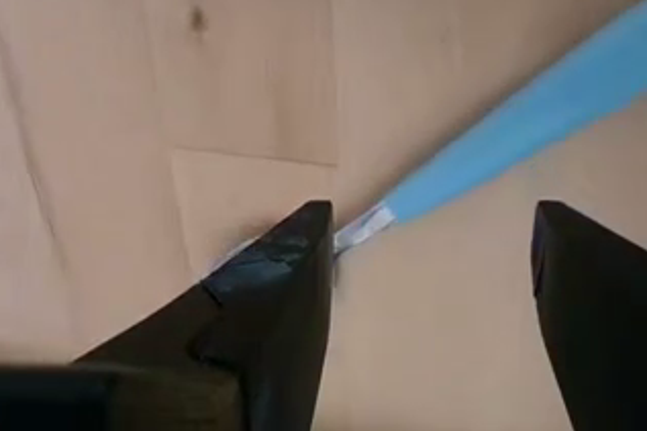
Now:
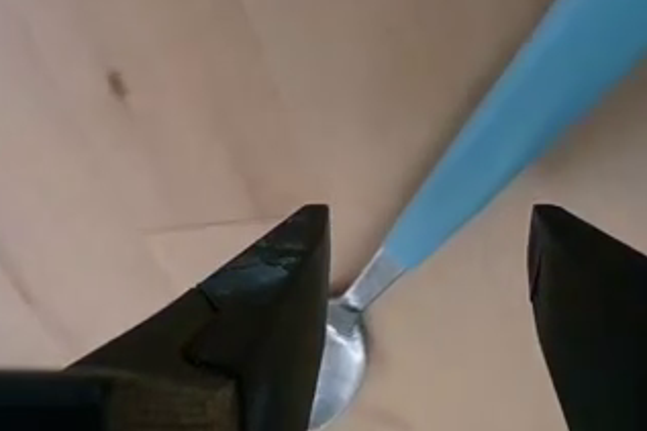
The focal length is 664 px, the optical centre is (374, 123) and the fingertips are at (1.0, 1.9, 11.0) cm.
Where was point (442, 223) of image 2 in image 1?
[438, 193]
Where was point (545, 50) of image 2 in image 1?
[555, 80]
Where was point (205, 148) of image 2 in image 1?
[255, 90]
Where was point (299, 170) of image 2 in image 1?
[326, 125]
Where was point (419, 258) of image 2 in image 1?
[411, 215]
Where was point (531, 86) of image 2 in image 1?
[538, 103]
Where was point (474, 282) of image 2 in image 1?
[454, 241]
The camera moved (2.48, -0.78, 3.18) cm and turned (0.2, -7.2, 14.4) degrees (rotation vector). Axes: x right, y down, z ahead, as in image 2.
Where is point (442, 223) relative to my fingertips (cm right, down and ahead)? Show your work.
Same point in image 1: (438, 193)
Lens distortion: small
Without the rotation = (438, 193) rotated by (-0.2, 7.2, -14.4) degrees = (539, 168)
Parallax in x = 539 - 442 = 97 px
Pixels from centre = 539 - 374 = 165 px
Depth = (focal length * move right - pixels from centre * move ahead) / parallax = (664 * 2.48 - 165 * 3.18) / 97 = (1646.72 - 524.7) / 97 = 1122.02 / 97 = 11.6 cm
Right of the camera = (x - centre x) * depth / focal length = (442 - 374) * 11.6 / 664 = 1.2 cm
Down from the camera = (y - centre y) * depth / focal length = (223 - 123) * 11.6 / 664 = 1.7 cm
Offset = (right, down, depth) - fingertips = (1.2, 1.7, 11.6) - (1.0, 1.9, 11.0) = (0.2, -0.2, 0.6) cm
Would the fingertips close on that exact spot? maybe
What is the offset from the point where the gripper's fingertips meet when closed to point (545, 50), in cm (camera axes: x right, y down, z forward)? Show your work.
Same point in image 1: (555, 80)
Lens distortion: small
Without the rotation = (555, 80) rotated by (-0.2, 7.2, -14.4) degrees = (630, 24)
Parallax in x = 630 - 545 = 85 px
Pixels from centre = 630 - 374 = 256 px
Depth = (focal length * move right - pixels from centre * move ahead) / parallax = (664 * 2.48 - 256 * 3.18) / 85 = (1646.72 - 814.08) / 85 = 832.64 / 85 = 9.8 cm
Right of the camera = (x - centre x) * depth / focal length = (545 - 374) * 9.8 / 664 = 2.5 cm
Down from the camera = (y - centre y) * depth / focal length = (50 - 123) * 9.8 / 664 = -1.1 cm
Offset = (right, down, depth) - fingertips = (2.5, -1.1, 9.8) - (1.0, 1.9, 11.0) = (1.5, -3.0, -1.2) cm
Would the fingertips close on that exact spot? no
